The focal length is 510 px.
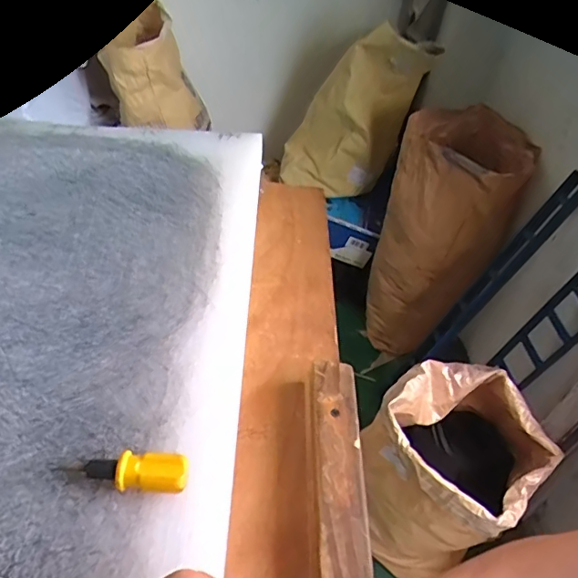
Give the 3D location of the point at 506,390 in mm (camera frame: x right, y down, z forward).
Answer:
(459, 214, 1066)

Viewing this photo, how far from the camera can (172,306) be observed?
0.478 m

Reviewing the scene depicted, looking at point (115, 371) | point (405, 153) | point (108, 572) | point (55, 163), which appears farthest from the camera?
point (405, 153)

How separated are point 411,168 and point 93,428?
48.11 inches

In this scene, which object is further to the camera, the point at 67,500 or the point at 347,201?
the point at 347,201

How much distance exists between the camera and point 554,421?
114.1 cm

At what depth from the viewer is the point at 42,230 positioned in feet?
1.783

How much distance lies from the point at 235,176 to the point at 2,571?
45.7 centimetres

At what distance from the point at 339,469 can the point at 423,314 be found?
1.321 meters

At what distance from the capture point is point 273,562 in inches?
15.26

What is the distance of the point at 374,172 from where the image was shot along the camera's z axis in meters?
1.677

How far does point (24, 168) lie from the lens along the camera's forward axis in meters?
0.613

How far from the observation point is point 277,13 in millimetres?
1612

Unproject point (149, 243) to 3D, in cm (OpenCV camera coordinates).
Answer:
(-14.9, -4.8, 53.7)

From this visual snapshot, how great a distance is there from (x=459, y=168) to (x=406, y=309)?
54.5cm

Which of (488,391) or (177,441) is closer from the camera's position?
(177,441)

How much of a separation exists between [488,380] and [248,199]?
2.466 feet

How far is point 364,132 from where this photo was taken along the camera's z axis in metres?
1.531

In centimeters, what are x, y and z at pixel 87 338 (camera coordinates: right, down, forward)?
(-17.9, 4.4, 45.0)

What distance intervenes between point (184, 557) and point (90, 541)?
0.211ft

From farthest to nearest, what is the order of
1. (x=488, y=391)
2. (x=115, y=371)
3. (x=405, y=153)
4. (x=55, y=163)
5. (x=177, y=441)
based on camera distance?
(x=405, y=153) → (x=488, y=391) → (x=55, y=163) → (x=115, y=371) → (x=177, y=441)

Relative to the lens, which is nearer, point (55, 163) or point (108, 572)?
point (108, 572)

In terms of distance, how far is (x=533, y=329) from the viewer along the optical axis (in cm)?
122.6
